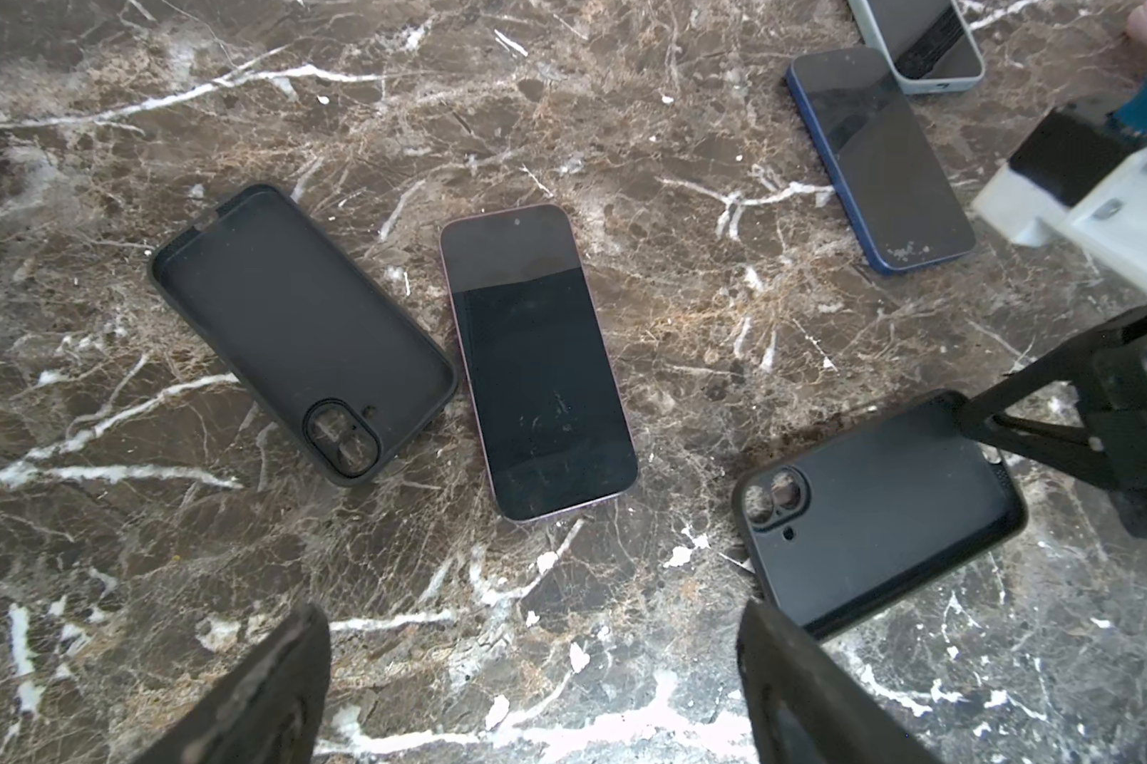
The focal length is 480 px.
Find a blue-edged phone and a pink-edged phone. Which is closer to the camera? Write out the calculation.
Blue-edged phone: at (882, 156), depth: about 29.7 cm
Pink-edged phone: at (539, 364), depth: about 23.7 cm
Comparison: 23.7 < 29.7
Closer to the camera: pink-edged phone
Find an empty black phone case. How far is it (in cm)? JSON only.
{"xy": [301, 334], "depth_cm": 23.4}
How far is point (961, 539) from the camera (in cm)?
24.2
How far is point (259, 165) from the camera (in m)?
0.260
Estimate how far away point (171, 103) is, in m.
0.264
